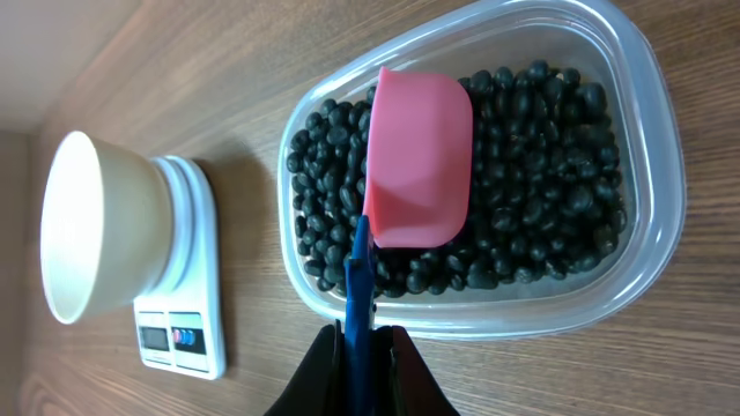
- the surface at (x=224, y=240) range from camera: 14.1 in
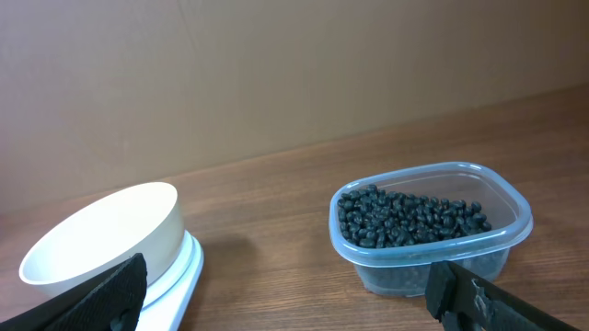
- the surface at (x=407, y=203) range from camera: 11.9 in
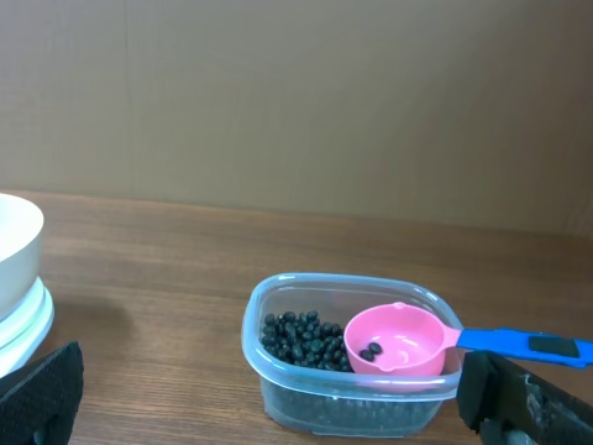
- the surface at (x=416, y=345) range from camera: 12.3 in
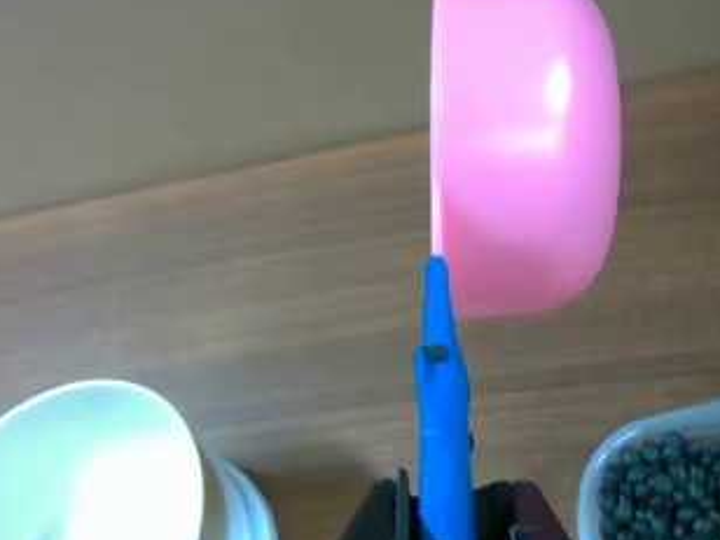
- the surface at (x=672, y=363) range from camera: 16.6 in
